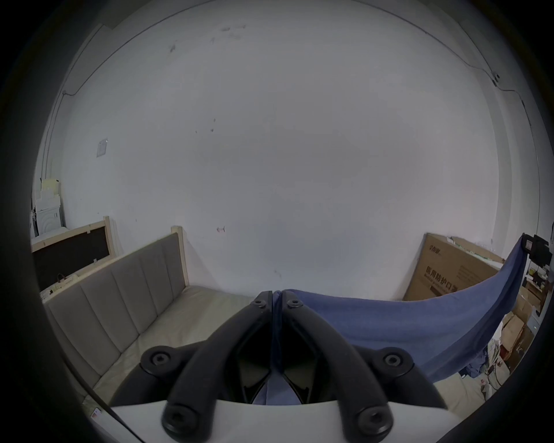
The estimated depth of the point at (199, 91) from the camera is 69.3 cm.
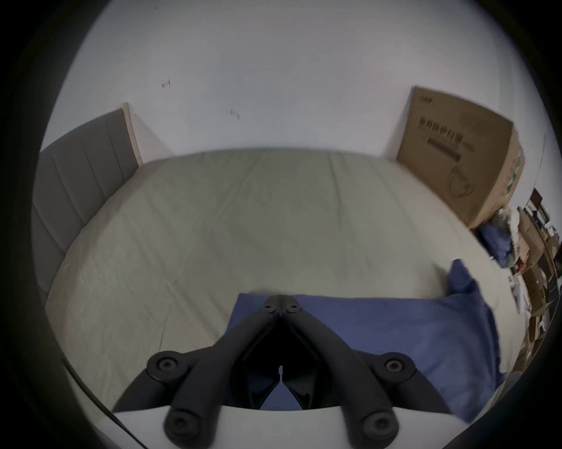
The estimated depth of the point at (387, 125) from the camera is 68.0 cm.
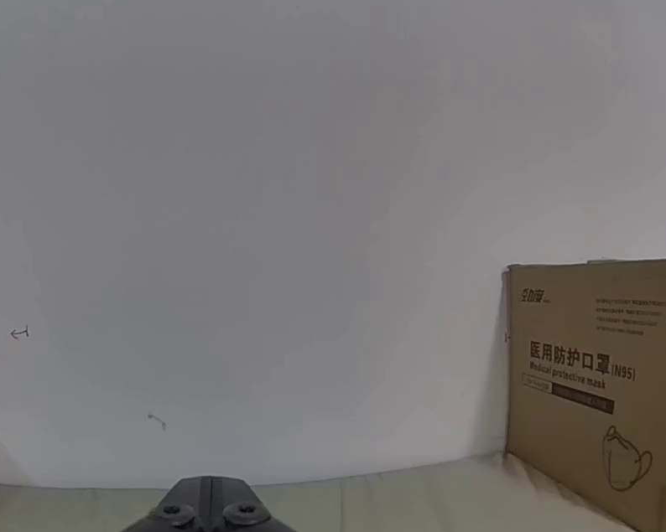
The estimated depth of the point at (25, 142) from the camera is 97.5 cm.
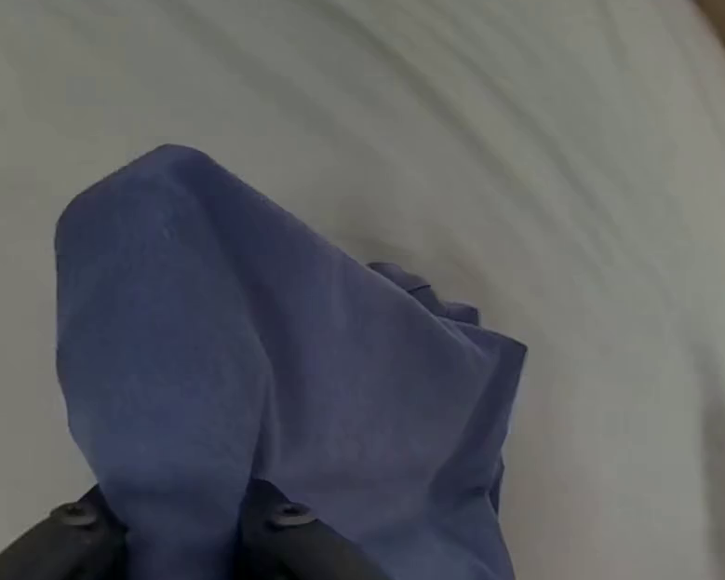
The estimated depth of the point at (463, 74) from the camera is 39.7 cm.
